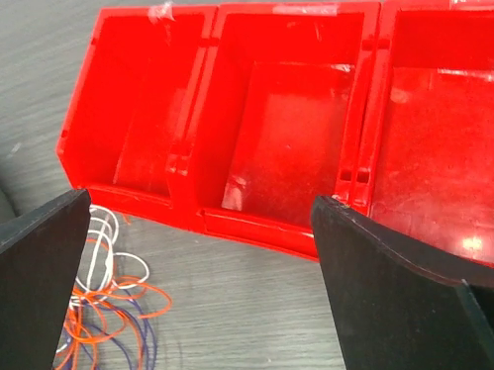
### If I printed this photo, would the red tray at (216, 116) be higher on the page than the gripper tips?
Yes.

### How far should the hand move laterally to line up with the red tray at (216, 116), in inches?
0.4 inches to the right.

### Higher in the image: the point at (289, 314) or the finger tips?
The finger tips.

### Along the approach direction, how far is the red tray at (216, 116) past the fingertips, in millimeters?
About 144 millimeters.

